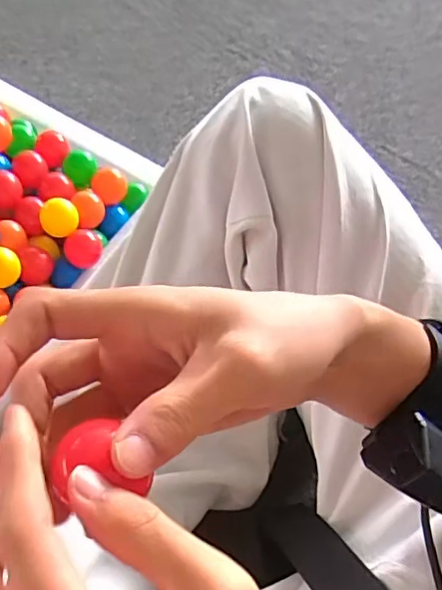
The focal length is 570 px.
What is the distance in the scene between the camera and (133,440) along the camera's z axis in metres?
0.180

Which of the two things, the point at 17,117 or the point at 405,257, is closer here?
the point at 405,257

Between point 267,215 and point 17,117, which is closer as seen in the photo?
point 267,215

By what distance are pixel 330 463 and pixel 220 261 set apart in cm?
18.4

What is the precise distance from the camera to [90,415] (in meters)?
0.241

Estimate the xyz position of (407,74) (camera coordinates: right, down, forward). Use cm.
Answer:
(24.9, -29.2, 86.8)

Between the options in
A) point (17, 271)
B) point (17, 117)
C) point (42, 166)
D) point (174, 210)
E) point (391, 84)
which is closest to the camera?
point (174, 210)

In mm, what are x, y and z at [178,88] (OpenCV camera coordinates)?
(-61, -268, 813)

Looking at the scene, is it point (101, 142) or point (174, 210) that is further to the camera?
point (101, 142)

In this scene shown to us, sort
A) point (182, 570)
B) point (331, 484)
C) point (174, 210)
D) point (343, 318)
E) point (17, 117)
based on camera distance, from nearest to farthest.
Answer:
point (182, 570)
point (343, 318)
point (331, 484)
point (174, 210)
point (17, 117)

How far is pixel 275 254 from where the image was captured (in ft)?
1.455

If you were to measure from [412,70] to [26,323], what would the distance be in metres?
0.807

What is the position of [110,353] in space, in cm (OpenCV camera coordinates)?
(-4.4, 2.4, 22.3)

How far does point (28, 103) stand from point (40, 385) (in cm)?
56.1

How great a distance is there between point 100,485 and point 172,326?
0.216 ft

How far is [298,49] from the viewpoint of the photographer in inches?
34.04

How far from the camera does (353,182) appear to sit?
1.468ft

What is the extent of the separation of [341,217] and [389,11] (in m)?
0.631

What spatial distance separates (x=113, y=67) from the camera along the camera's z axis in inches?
33.04

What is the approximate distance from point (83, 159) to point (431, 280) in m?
0.375

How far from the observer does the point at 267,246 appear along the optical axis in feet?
1.454

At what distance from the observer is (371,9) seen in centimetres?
93.8

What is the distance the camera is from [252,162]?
0.440 metres
